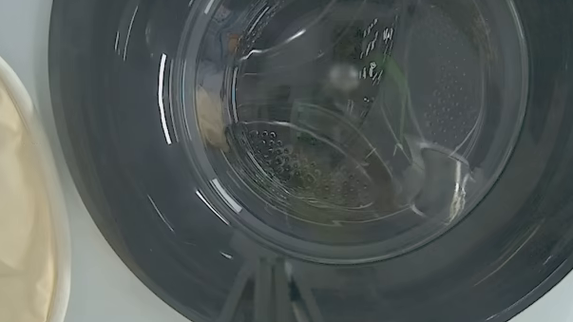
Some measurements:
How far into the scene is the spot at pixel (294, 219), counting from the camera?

Around 0.47 m.

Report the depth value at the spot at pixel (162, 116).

Around 0.44 m.

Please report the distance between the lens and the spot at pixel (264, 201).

Around 0.47 m.

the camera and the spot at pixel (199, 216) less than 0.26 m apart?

No.

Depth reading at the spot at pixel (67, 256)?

Around 0.47 m.

